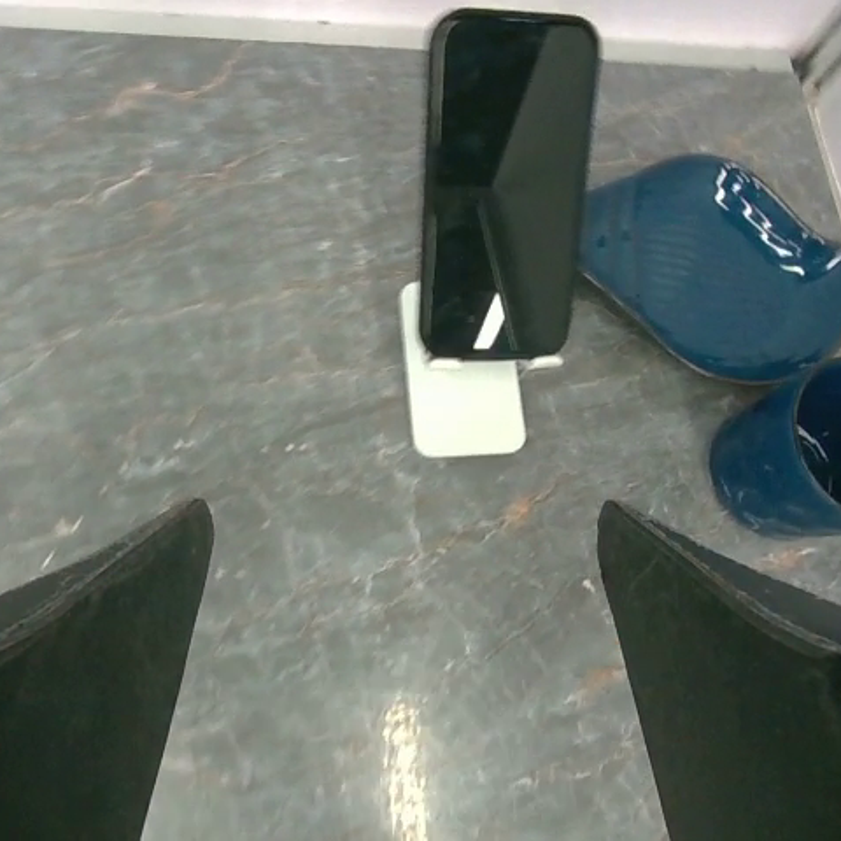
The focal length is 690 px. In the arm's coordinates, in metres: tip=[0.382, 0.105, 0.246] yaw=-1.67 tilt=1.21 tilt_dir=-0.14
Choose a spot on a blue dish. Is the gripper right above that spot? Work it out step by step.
Blue dish: pixel (749, 296)
Where the gripper would land: (357, 604)
Error right in the picture ≈ 0.248 m
Error up in the picture ≈ 0.192 m
Picture right, in the arm's axes = (cos(yaw), sin(yaw)) = (cos(-1.67), sin(-1.67)) = (-0.099, -0.995)
Picture up, in the arm's axes = (-sin(yaw), cos(yaw)) = (0.995, -0.099)
Move = error right * picture right + error up * picture up = 0.248 * (-0.099, -0.995) + 0.192 * (0.995, -0.099) = (0.166, -0.266) m
Target = tip + move = (0.382, 0.105) + (0.166, -0.266) = (0.548, -0.161) m
Distance to move = sqrt(0.166^2 + (-0.266)^2) = 0.314 m
Lined up (within 0.02 m)? 0.314 >= 0.02, so no
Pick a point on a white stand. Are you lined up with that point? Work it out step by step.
White stand: pixel (468, 412)
Where the gripper would land: (357, 604)
Error right in the picture ≈ 0.063 m
Error up in the picture ≈ 0.108 m
Picture right, in the arm's axes = (cos(yaw), sin(yaw)) = (cos(-1.67), sin(-1.67)) = (-0.099, -0.995)
Picture up, in the arm's axes = (-sin(yaw), cos(yaw)) = (0.995, -0.099)
Move = error right * picture right + error up * picture up = 0.063 * (-0.099, -0.995) + 0.108 * (0.995, -0.099) = (0.101, -0.073) m
Target = tip + move = (0.382, 0.105) + (0.101, -0.073) = (0.483, 0.032) m
Distance to move = sqrt(0.101^2 + (-0.073)^2) = 0.125 m
Lined up (within 0.02 m)? 0.125 >= 0.02, so no
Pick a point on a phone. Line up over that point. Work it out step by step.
Phone: pixel (514, 74)
Where the gripper would land: (357, 604)
Error right in the picture ≈ 0.054 m
Error up in the picture ≈ 0.202 m
Picture right, in the arm's axes = (cos(yaw), sin(yaw)) = (cos(-1.67), sin(-1.67)) = (-0.099, -0.995)
Picture up, in the arm's axes = (-sin(yaw), cos(yaw)) = (0.995, -0.099)
Move = error right * picture right + error up * picture up = 0.054 * (-0.099, -0.995) + 0.202 * (0.995, -0.099) = (0.196, -0.074) m
Target = tip + move = (0.382, 0.105) + (0.196, -0.074) = (0.578, 0.031) m
Distance to move = sqrt(0.196^2 + (-0.074)^2) = 0.210 m
Lined up to begin with (within 0.02 m)? 0.210 >= 0.02, so no
